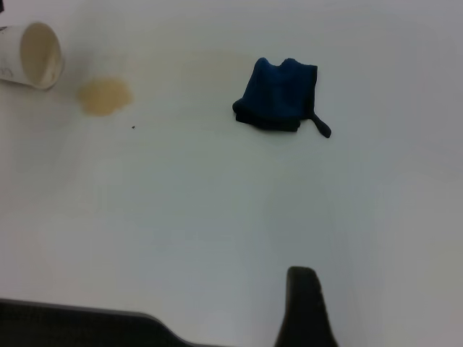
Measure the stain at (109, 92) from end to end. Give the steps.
Physical span ≈ 7.0 cm
Opposite edges: (81, 107), (126, 84)
Span in pixels = √((126 - 81)² + (107 - 84)²) = 51 px
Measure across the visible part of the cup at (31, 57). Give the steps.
Physical span ≈ 8.3 cm
Opposite edges: (31, 23), (31, 85)
Span in pixels = 85 - 23 = 62 px
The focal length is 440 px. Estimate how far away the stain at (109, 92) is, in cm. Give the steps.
Distance from the camera = focal length · physical span / span in pixels = 440 · 7.0 / 51 = 60.4 cm
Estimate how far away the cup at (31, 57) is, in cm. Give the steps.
Distance from the camera = focal length · physical span / span in pixels = 440 · 8.3 / 62 = 58.9 cm
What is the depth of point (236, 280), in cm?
48.3
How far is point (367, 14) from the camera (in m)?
0.712
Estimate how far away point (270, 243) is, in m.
0.505
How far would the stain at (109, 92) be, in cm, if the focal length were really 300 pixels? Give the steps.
Distance from the camera = focal length · physical span / span in pixels = 300 · 7.0 / 51 = 41.2 cm
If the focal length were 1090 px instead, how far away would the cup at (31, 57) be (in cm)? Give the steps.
Distance from the camera = focal length · physical span / span in pixels = 1090 · 8.3 / 62 = 145.9 cm
